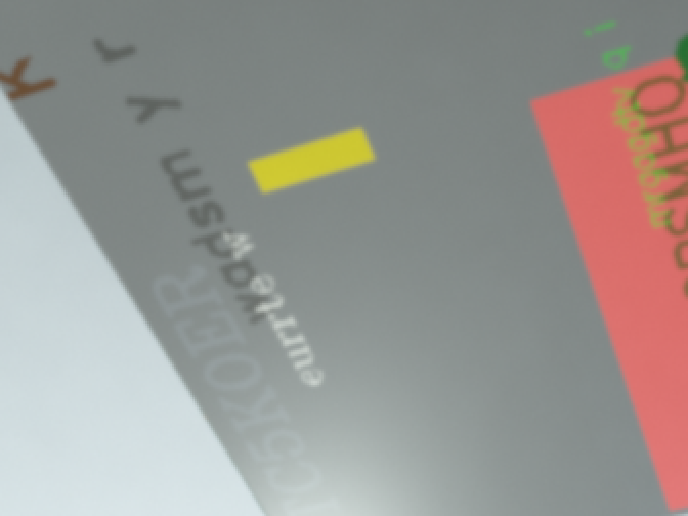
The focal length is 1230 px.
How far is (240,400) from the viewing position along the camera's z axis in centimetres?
20.4

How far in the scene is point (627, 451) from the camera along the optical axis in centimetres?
20.5

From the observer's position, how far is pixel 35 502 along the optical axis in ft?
1.18

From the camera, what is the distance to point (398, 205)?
179 mm

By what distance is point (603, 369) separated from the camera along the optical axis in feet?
0.64

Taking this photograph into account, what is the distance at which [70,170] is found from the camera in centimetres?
18.0
